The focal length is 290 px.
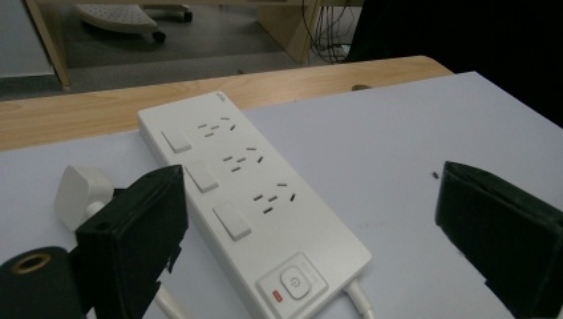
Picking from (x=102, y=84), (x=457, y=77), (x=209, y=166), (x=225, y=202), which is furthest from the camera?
(x=102, y=84)

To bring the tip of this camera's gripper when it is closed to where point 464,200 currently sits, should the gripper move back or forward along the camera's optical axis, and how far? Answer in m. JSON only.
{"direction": "back", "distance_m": 0.033}

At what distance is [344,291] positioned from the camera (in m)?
0.204

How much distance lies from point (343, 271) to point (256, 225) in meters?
0.065

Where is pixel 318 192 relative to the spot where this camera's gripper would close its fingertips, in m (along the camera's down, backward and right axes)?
(0.022, -0.149, 0.023)

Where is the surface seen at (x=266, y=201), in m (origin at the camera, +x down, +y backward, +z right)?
(0.031, -0.214, -0.012)

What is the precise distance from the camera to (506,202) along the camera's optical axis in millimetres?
68

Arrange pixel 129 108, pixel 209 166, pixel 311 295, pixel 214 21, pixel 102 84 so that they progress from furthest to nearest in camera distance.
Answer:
pixel 214 21 → pixel 102 84 → pixel 129 108 → pixel 209 166 → pixel 311 295

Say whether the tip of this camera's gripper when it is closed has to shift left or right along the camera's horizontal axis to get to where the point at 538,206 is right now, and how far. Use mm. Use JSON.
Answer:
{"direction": "right", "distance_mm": 49}

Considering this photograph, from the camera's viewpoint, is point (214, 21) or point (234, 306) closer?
point (234, 306)

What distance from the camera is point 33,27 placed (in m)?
1.054

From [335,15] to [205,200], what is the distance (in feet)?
5.314

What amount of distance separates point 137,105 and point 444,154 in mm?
358

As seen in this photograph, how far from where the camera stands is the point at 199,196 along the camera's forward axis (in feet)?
0.678

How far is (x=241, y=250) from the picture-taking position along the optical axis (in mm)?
185

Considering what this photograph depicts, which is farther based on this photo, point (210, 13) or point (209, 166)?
point (210, 13)

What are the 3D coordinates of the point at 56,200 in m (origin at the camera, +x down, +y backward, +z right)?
(0.027, -0.193, -0.152)

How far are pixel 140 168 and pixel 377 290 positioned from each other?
212mm

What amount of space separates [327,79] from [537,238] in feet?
1.343

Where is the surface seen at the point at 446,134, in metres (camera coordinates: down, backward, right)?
(-0.032, -0.367, 0.211)

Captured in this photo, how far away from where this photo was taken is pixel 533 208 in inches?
2.53

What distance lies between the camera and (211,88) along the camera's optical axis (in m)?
0.372

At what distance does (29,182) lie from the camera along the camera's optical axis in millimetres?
215

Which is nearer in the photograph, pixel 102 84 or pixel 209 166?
pixel 209 166

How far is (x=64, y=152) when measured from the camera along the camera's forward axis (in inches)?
9.39

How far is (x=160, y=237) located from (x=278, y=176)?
161 millimetres

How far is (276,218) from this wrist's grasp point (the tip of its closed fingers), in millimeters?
100
